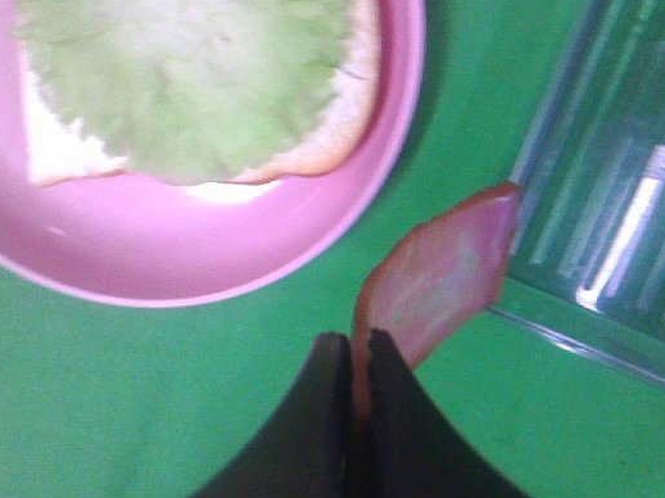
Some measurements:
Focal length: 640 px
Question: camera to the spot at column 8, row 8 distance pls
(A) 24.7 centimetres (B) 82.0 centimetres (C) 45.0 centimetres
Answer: (A)

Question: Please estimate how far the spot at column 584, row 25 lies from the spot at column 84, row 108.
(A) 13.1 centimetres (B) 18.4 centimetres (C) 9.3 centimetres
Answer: (B)

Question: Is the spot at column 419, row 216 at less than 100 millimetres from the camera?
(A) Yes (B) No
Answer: (B)

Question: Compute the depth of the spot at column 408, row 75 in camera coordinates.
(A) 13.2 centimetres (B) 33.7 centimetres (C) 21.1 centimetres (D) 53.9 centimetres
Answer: (C)

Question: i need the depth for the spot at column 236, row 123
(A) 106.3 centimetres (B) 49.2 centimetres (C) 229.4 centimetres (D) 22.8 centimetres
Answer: (D)

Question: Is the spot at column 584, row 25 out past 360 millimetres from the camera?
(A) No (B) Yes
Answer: (A)

